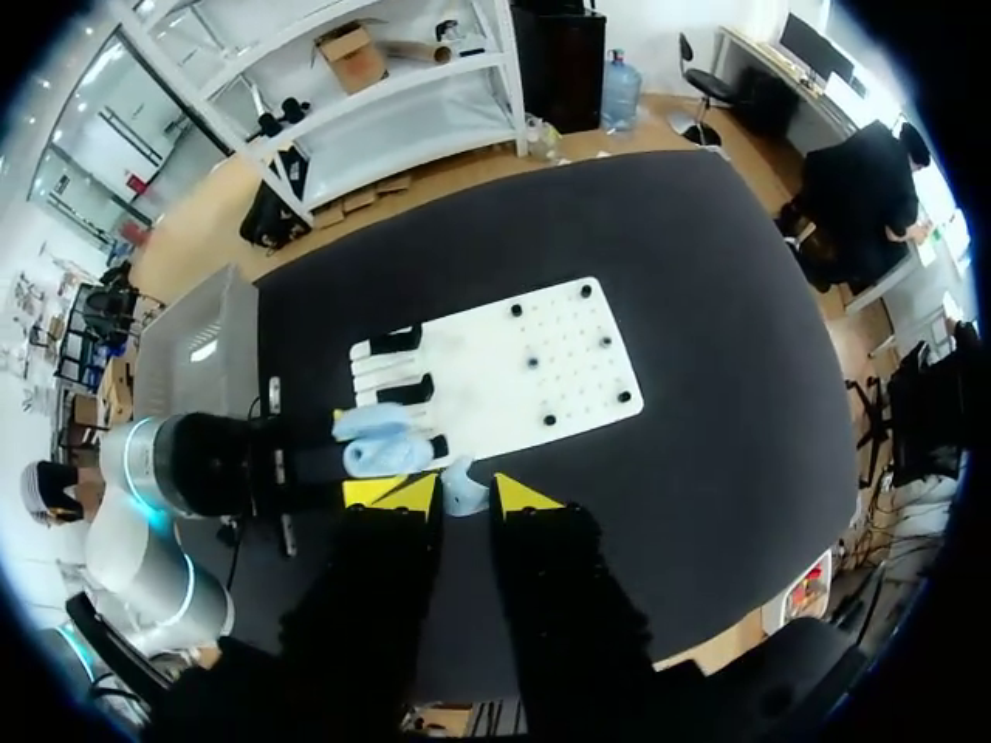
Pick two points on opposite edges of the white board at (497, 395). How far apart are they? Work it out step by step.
Physical size: about 15.6 cm
Endpoints: (473, 310), (514, 451)
Size in pixels = sqrt((514 - 473)^2 + (451 - 310)^2) = 147 px
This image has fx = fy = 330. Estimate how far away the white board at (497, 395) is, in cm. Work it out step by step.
Depth = focal length * physical size / size in pixels = 330 * 15.6 / 147 = 35.0 cm
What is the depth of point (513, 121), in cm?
117.9
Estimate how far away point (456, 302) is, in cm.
37.2
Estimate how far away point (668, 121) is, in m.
1.32
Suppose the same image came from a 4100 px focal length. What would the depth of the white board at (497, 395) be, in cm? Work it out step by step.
Depth = focal length * physical size / size in pixels = 4100 * 15.6 / 147 = 435.1 cm
